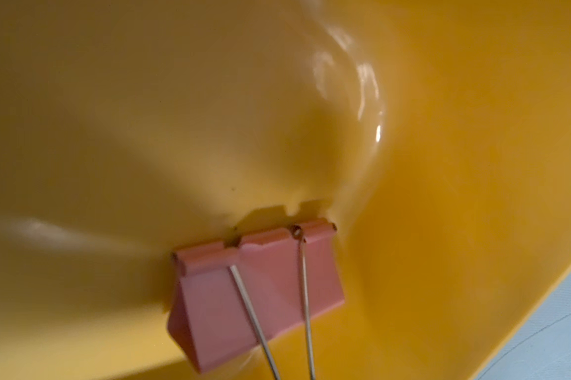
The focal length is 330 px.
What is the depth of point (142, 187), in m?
0.064
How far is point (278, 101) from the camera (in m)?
0.074
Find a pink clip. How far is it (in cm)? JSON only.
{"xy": [209, 322], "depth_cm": 8.2}
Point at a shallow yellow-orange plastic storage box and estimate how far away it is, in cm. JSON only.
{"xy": [116, 102], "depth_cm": 5.3}
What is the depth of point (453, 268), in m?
0.089
